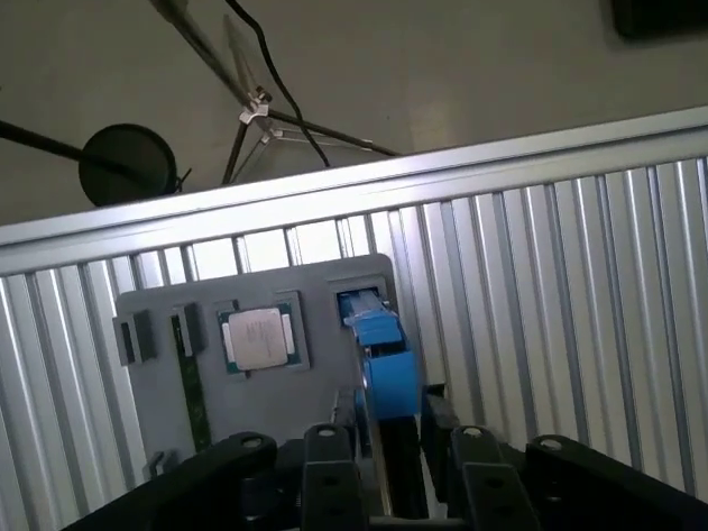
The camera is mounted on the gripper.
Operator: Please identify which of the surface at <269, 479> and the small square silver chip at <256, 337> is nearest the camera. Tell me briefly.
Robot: It's the surface at <269, 479>.
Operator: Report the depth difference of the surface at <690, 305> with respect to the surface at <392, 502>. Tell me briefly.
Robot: The surface at <690, 305> is farther by 183mm.
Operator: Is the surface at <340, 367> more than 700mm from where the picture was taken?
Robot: Nope.
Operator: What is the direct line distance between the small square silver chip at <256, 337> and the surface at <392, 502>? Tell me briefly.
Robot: My estimate is 183mm.
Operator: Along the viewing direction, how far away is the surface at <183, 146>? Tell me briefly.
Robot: Its depth is about 1178mm.
